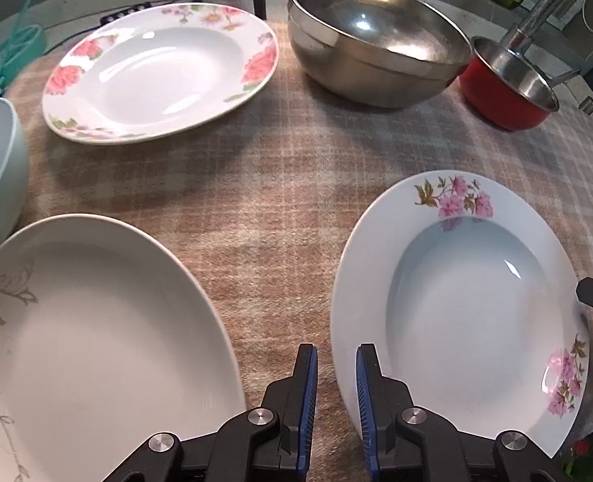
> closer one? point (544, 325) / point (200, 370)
point (200, 370)
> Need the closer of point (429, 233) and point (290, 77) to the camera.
point (429, 233)
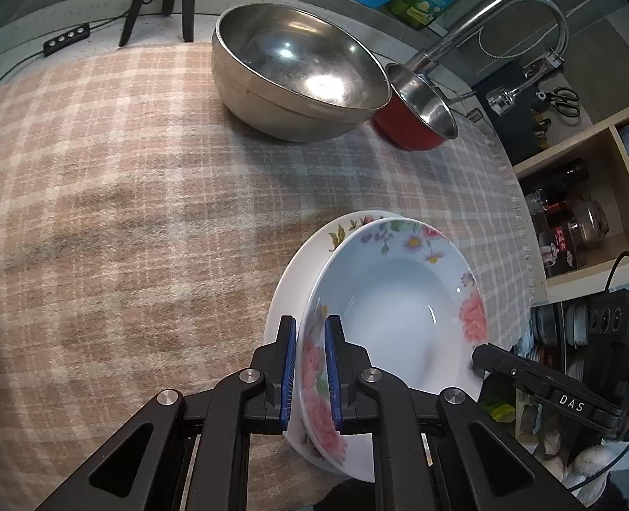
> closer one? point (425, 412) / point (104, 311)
point (425, 412)
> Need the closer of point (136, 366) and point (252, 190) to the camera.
point (136, 366)
